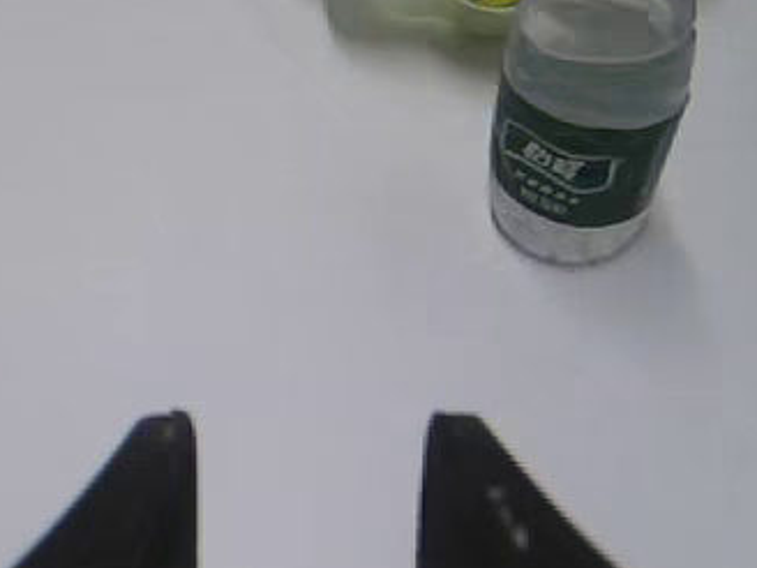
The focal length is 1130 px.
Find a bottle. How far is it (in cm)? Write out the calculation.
Position in the image: (598, 54)
Edges: (515, 26), (692, 57)
Apparent span = √((692 - 515)² + (57 - 26)²) = 180 px
Physical span ≈ 5.9 cm
Distance from the camera = focal length · physical span / apparent span = 1130 · 5.9 / 180 = 37.0 cm
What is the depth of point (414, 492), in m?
0.384
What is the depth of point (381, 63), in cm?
53.3
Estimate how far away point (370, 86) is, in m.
0.522
